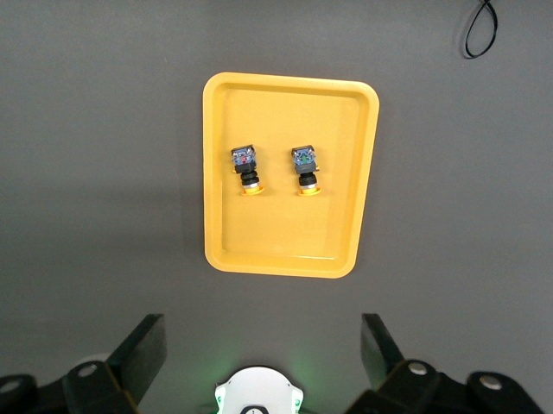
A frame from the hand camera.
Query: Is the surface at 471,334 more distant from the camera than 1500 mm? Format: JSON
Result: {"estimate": false}
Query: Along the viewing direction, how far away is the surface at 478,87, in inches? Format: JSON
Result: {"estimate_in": 20}
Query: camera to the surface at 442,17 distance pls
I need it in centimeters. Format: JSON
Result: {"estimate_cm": 48}
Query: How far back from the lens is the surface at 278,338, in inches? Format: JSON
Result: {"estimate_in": 27}
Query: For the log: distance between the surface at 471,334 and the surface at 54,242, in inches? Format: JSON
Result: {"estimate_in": 32}
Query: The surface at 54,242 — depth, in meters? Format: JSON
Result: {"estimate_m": 0.62}
